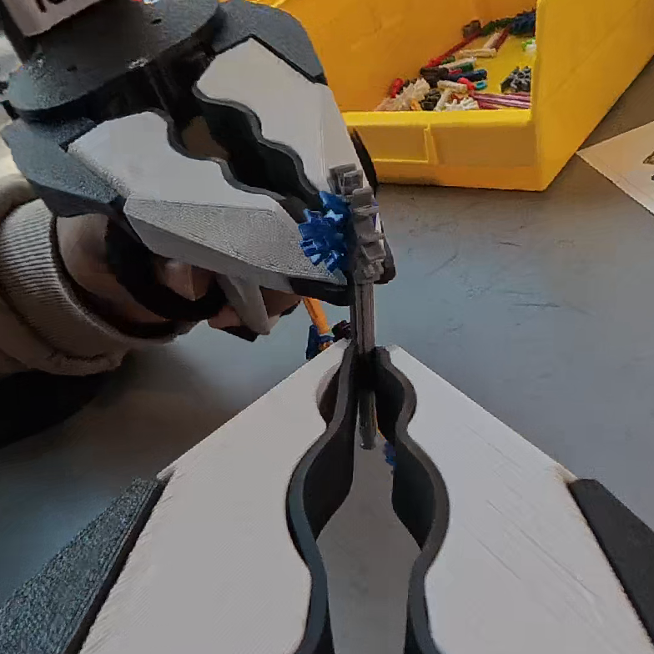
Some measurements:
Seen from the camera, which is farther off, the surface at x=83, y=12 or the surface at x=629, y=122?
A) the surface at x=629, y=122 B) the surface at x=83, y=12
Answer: A
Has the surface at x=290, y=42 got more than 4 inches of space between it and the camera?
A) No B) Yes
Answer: B
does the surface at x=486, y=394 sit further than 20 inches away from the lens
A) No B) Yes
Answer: A
